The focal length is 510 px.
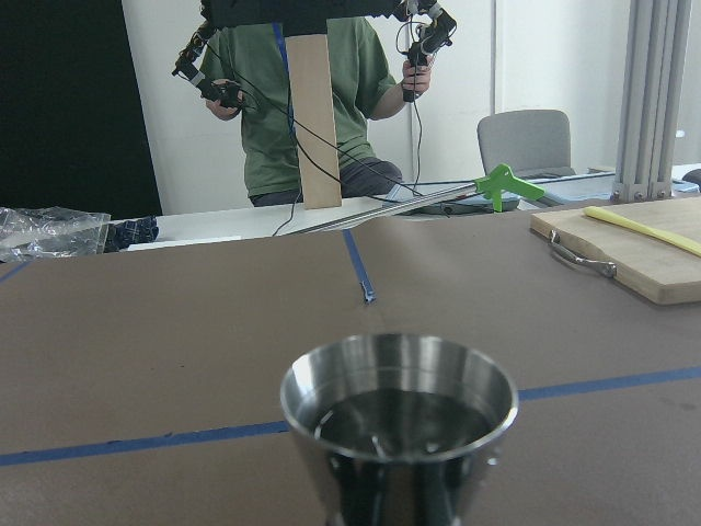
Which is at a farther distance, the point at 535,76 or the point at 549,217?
the point at 535,76

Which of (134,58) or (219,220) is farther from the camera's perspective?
(134,58)

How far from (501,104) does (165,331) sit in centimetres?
244.1

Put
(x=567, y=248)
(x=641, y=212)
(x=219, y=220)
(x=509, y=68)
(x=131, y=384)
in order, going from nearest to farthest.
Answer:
(x=131, y=384) → (x=567, y=248) → (x=641, y=212) → (x=219, y=220) → (x=509, y=68)

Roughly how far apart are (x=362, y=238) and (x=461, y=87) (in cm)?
210.1

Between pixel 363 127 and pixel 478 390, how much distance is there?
1.475 m

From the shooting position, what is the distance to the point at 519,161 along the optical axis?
2.103 metres

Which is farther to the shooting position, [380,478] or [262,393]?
[262,393]

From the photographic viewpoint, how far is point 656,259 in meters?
0.430

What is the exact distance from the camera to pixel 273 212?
4.131 ft

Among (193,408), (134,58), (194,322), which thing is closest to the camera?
(193,408)

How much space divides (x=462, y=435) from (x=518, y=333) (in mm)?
167

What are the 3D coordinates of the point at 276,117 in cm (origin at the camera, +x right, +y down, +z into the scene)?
(-21.8, -43.5, 149.4)

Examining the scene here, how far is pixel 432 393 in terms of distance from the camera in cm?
23.2

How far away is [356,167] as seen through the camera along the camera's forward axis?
1492mm

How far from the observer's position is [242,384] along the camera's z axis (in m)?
0.331

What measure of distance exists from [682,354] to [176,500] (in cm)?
30.8

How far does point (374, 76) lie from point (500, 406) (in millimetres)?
1515

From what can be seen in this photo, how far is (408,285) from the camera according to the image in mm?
467

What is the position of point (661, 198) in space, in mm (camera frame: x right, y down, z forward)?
(397, -86, 651)

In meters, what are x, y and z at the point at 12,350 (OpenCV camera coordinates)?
(-0.269, 0.067, 0.404)

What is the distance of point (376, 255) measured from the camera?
0.557 metres

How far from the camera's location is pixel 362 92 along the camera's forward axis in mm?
1598
